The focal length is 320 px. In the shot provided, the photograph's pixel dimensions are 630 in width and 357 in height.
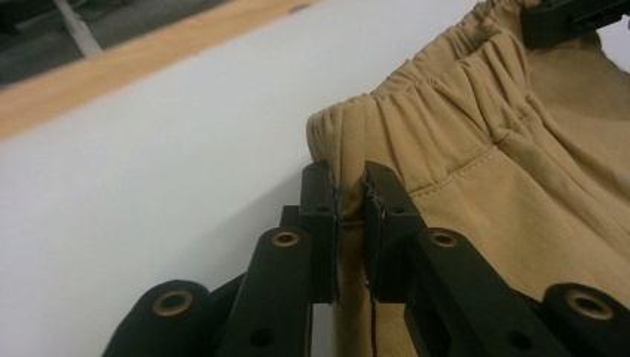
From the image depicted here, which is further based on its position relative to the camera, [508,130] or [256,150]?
[256,150]

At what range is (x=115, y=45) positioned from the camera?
134.1 cm

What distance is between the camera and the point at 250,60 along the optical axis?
30.6 cm

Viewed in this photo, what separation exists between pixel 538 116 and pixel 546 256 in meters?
0.079

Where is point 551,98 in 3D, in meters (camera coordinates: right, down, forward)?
(0.138, -0.047, 0.186)

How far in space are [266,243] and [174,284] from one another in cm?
2.0

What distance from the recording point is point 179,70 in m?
0.298

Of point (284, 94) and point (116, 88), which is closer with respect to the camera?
point (284, 94)

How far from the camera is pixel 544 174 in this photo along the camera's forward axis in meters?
0.164

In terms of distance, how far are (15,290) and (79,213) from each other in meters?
0.053

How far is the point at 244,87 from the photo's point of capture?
0.285m

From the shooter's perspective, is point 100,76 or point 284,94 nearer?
point 284,94

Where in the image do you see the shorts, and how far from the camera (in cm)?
(520, 171), 16.2 cm

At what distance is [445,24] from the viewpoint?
34.2cm

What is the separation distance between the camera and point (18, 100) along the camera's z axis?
30.1 centimetres

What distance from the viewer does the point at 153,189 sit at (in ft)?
0.738

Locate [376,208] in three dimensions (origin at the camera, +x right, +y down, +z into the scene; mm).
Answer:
(16, 8, 86)

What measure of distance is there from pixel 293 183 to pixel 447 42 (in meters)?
0.131
